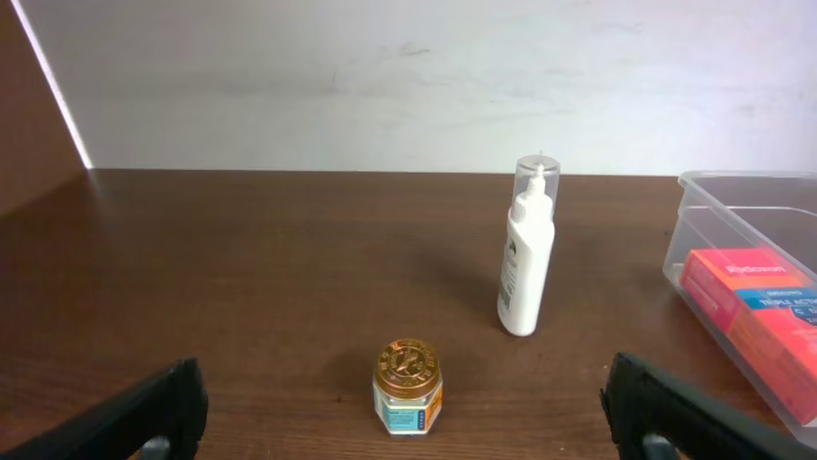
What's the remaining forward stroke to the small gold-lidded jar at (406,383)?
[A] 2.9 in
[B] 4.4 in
[B]
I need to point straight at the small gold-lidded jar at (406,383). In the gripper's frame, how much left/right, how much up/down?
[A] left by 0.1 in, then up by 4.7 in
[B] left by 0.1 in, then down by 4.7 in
[B]
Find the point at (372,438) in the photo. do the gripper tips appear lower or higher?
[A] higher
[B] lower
[A]
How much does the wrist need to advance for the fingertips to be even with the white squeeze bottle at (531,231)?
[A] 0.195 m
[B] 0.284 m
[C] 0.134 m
[A]
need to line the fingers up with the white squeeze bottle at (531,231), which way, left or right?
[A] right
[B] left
[A]
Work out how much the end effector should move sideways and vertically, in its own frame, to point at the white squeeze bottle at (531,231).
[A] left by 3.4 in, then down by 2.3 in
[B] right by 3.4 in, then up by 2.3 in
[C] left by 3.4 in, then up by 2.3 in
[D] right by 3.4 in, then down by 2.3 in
[D]
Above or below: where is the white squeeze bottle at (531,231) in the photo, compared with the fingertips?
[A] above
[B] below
[A]
